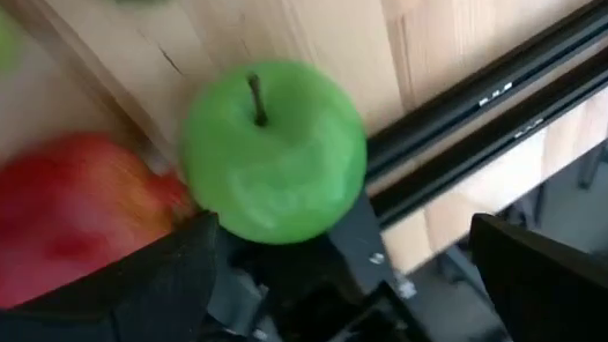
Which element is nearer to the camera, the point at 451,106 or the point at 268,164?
the point at 268,164

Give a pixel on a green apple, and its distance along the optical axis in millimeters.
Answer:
[273, 150], 156 millimeters

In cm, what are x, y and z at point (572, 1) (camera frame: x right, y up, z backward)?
(19.3, 12.2, -25.8)

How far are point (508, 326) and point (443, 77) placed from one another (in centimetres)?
19.1

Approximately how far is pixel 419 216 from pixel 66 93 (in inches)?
10.45

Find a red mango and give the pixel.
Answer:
(53,218)

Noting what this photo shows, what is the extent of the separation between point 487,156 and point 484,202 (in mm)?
88

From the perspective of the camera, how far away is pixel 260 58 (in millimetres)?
187

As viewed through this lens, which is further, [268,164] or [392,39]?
[392,39]

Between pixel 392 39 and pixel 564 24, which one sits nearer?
pixel 392 39

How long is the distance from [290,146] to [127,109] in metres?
0.08

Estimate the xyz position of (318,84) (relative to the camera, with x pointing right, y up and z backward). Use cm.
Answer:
(0.7, 3.9, -17.0)

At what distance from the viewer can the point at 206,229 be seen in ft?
0.31

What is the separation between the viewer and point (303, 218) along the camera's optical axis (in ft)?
0.56

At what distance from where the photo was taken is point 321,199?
0.552 ft

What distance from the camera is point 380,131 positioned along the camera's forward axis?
0.25 meters

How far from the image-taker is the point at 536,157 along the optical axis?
1.155 feet

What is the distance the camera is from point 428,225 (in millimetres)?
335

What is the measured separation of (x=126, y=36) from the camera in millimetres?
158
